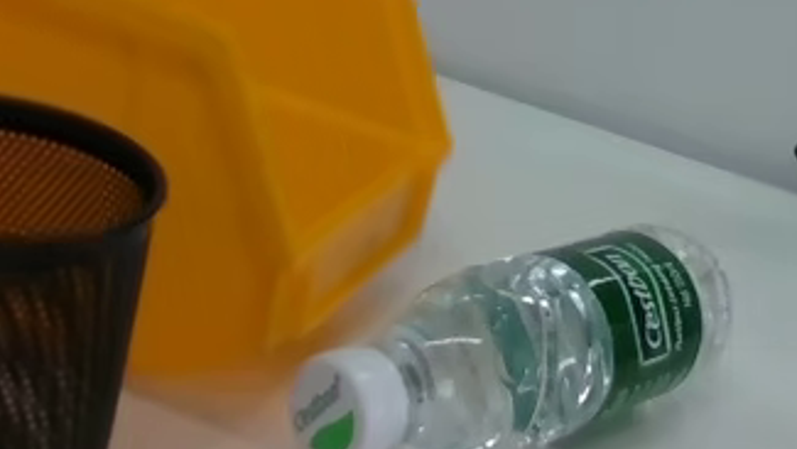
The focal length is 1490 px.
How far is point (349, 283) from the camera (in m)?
0.495
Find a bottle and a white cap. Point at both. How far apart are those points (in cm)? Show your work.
Bottle: pixel (521, 347), depth ≈ 45.1 cm
White cap: pixel (347, 396), depth ≈ 40.5 cm
Gap in the image plane ≈ 4.7 cm
Depth gap = 45.1 - 40.5 = 4.6 cm
Total distance = sqrt(gap in the image plane^2 + depth gap^2) = sqrt(4.7^2 + 4.6^2) = 6.6 cm
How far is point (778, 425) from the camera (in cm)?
54.7
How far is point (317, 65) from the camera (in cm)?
55.1
